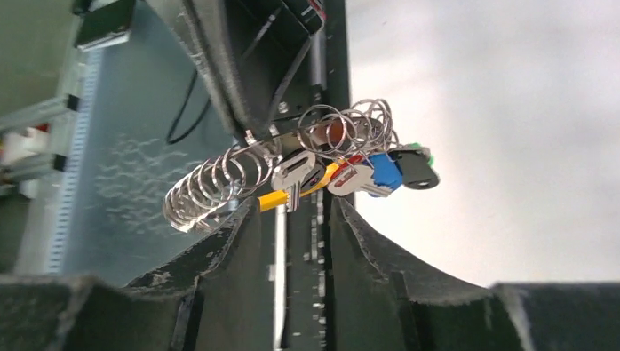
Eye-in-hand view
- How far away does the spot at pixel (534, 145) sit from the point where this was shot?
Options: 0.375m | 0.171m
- 0.375m
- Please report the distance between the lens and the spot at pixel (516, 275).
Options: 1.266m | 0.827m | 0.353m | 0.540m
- 0.353m
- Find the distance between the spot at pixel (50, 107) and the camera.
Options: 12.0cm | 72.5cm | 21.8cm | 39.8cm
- 72.5cm
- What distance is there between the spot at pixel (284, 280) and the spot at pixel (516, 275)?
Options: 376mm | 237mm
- 237mm
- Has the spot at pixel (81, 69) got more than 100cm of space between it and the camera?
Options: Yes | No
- No
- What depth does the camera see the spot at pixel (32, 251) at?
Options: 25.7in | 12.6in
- 25.7in
